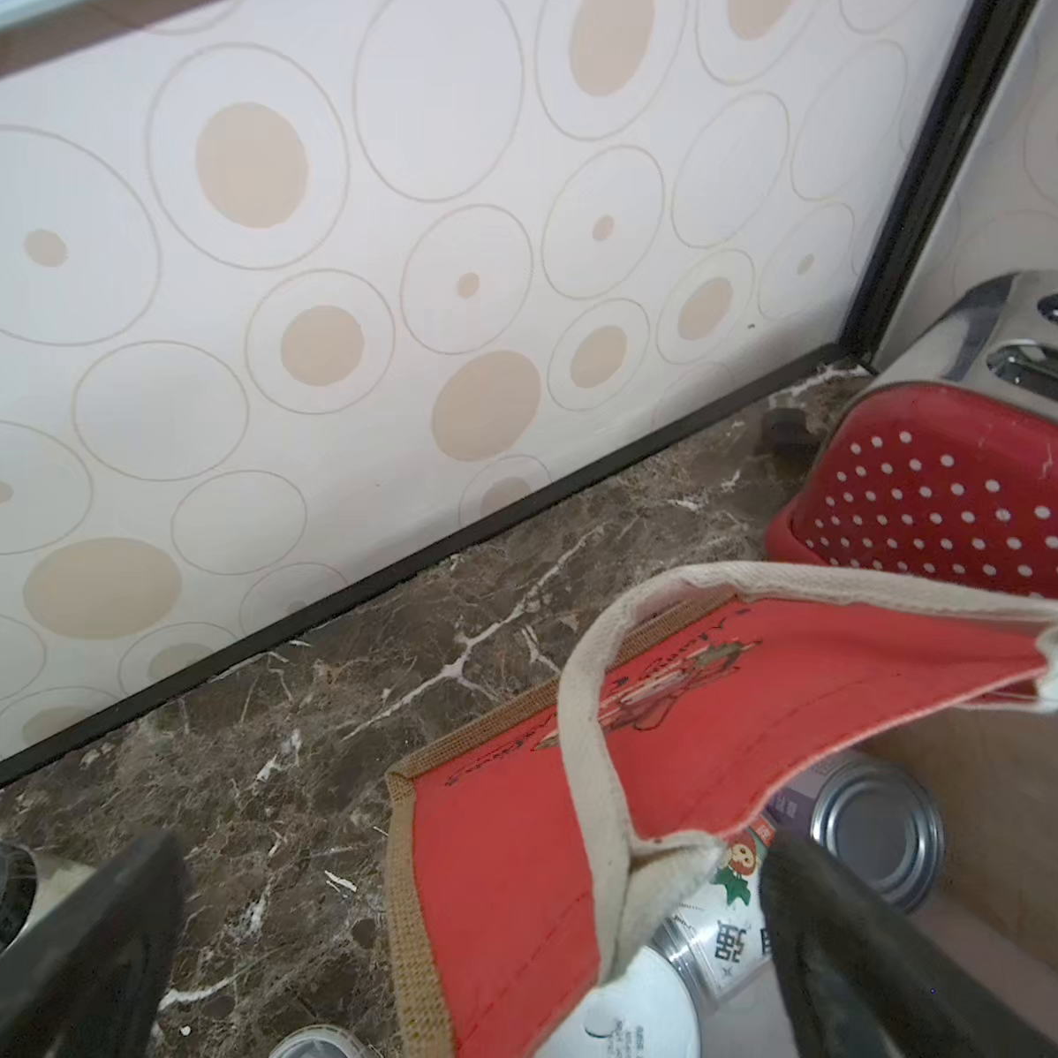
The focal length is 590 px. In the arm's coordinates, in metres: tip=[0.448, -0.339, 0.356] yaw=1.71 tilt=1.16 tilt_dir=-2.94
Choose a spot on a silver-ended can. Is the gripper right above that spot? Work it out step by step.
Silver-ended can: pixel (854, 802)
Going straight down, the gripper lands at: (552, 994)
Offset right in the image: about 0.171 m
Offset up in the image: about 0.074 m
Image right, in the arm's axes = (cos(yaw), sin(yaw)) = (cos(1.71), sin(1.71)) = (-0.139, 0.990)
Image up, in the arm's axes = (-sin(yaw), cos(yaw)) = (-0.990, -0.139)
Move = offset right * image right + offset up * image up = 0.171 * (-0.139, 0.990) + 0.074 * (-0.990, -0.139) = (-0.097, 0.159) m
New position = tip + move = (0.448, -0.339) + (-0.097, 0.159) = (0.351, -0.180) m
Distance to move = sqrt((-0.097)^2 + 0.159^2) = 0.186 m
Lined up (within 0.02 m)? 0.186 >= 0.02, so no
